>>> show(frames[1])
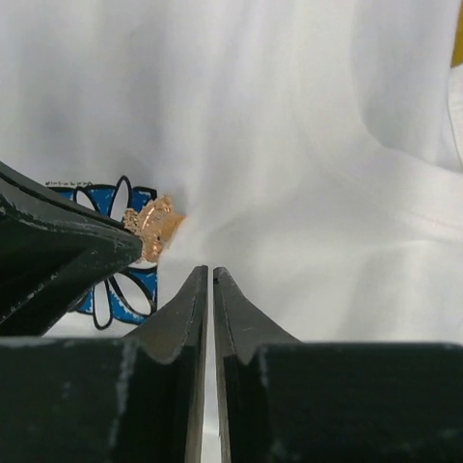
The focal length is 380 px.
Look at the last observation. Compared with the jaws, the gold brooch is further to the left in the image.
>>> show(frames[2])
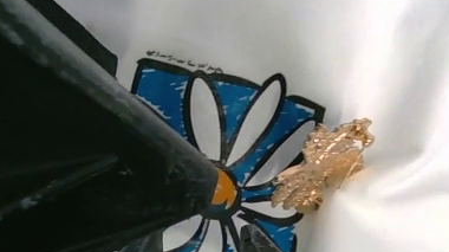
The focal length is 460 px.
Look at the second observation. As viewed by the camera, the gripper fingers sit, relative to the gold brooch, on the left.
